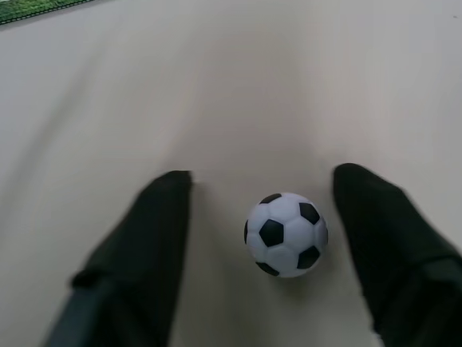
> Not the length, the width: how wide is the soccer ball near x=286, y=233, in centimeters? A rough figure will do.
2 cm
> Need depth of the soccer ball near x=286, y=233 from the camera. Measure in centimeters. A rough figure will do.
8 cm
